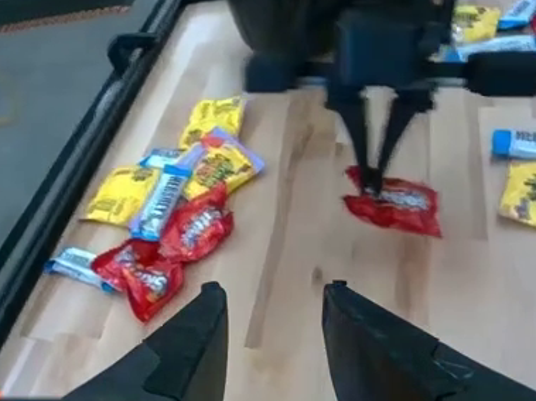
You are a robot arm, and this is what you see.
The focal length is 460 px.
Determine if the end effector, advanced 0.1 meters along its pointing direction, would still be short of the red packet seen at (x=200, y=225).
Yes
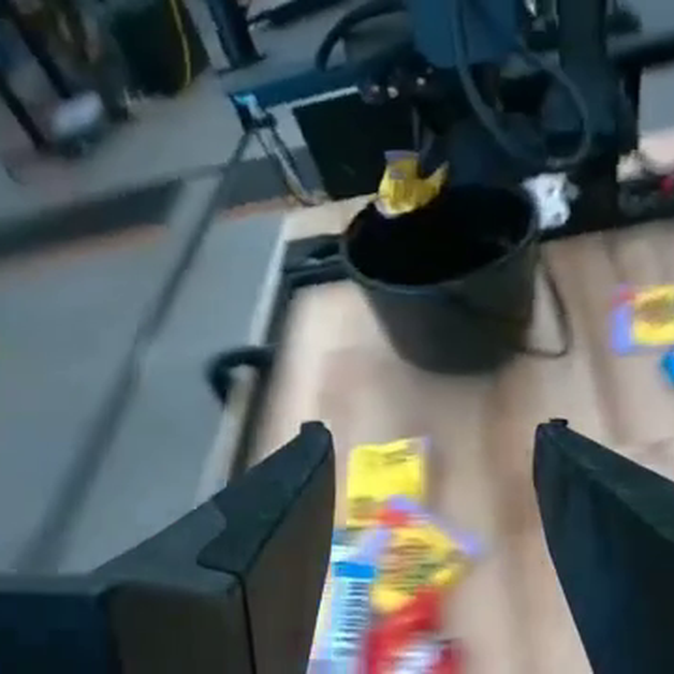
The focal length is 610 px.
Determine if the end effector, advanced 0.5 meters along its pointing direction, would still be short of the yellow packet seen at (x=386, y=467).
No
